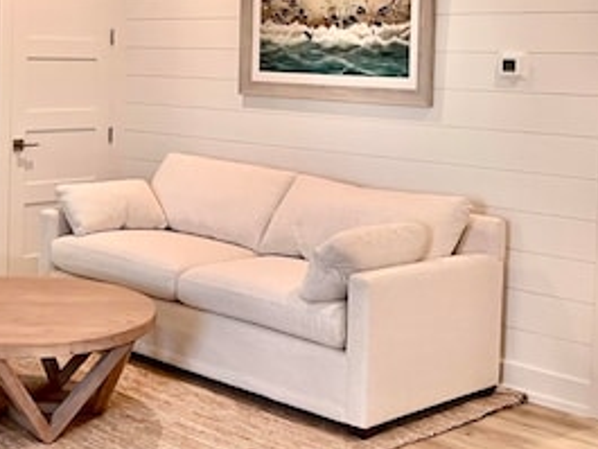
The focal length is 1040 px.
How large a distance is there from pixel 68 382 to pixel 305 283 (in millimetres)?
981

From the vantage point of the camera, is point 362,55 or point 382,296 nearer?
point 382,296

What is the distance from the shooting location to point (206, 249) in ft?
15.3

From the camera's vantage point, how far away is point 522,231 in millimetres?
4363

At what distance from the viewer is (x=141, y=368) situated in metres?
4.50

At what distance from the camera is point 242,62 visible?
5190 mm

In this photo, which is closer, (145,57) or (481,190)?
(481,190)

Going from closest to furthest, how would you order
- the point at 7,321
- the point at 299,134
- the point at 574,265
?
the point at 7,321 → the point at 574,265 → the point at 299,134

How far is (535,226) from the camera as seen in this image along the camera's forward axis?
170 inches

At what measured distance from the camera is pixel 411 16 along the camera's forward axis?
4.54 meters

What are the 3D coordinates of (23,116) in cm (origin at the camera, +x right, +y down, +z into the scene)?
(-145, -56, 533)

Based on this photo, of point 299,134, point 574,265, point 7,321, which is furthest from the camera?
point 299,134

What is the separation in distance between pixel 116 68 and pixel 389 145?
1850 millimetres

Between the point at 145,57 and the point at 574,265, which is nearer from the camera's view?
the point at 574,265

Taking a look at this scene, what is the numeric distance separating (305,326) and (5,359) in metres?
1.12

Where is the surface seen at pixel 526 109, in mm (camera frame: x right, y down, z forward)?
(895, -466, 4275)

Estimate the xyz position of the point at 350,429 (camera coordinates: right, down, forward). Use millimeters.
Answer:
(174, 730, 3922)

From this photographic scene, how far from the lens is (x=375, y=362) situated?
3.77 m

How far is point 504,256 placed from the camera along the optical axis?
4.39m

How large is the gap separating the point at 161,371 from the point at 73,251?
698 millimetres

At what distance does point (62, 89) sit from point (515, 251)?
100 inches

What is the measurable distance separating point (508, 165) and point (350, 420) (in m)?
1.26

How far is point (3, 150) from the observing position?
5.25m
